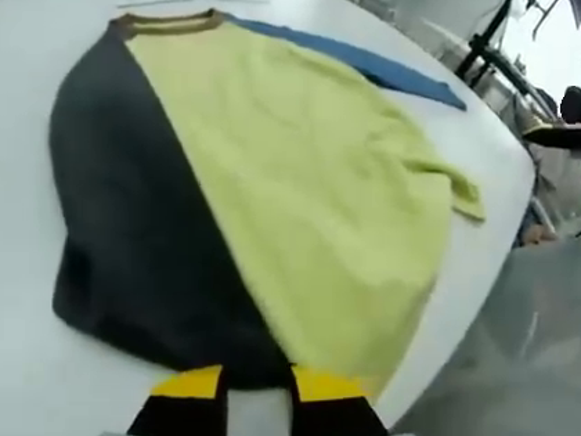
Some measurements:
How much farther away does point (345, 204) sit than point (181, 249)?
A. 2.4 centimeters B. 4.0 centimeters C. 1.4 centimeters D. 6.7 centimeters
D
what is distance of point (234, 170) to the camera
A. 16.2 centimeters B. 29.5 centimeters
A
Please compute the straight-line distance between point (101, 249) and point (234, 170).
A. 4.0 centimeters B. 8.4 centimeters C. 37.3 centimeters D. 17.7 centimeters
B
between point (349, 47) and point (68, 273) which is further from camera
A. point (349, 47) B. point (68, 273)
A
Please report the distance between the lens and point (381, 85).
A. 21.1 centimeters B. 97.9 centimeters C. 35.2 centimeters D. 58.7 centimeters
C
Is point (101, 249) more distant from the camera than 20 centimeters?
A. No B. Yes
A
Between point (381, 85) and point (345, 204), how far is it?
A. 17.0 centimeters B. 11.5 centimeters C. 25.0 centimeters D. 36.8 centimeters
C
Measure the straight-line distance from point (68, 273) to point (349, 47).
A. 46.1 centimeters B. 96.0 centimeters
A
